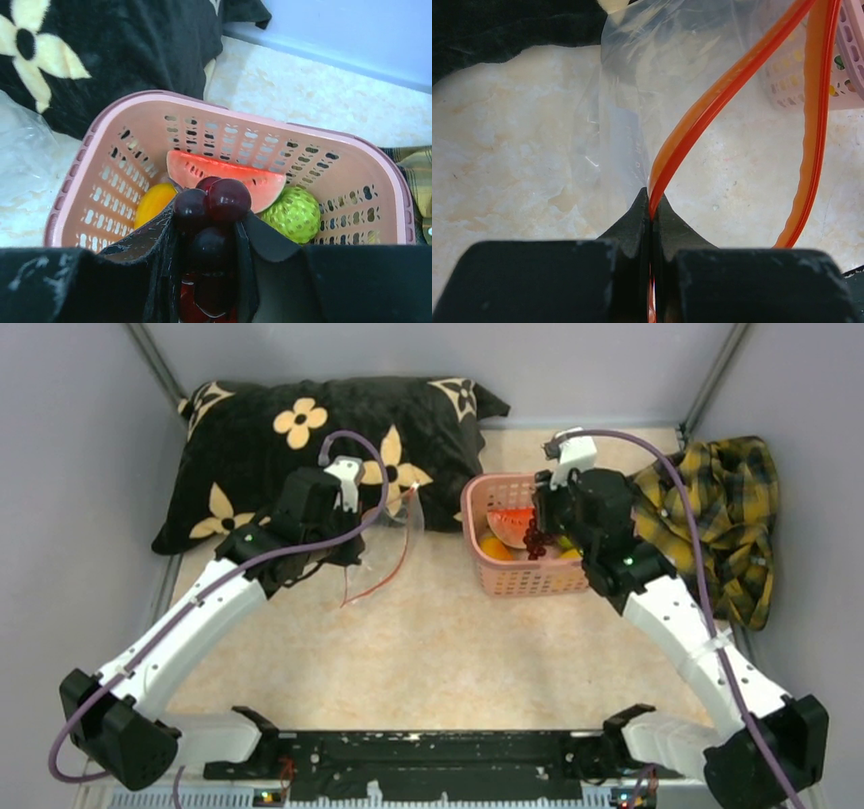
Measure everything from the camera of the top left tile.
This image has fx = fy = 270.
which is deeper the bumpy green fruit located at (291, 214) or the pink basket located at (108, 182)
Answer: The bumpy green fruit lies farther out.
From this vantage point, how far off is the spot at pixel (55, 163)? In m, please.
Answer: That's 0.407 metres.
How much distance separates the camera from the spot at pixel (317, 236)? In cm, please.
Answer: Estimated at 34.2 centimetres.
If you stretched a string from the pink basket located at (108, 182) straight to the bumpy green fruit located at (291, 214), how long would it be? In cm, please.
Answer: Around 20.8 centimetres, point to point.
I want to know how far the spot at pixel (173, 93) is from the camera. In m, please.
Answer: Looks like 0.262 metres.
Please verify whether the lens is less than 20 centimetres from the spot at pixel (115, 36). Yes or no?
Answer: No.
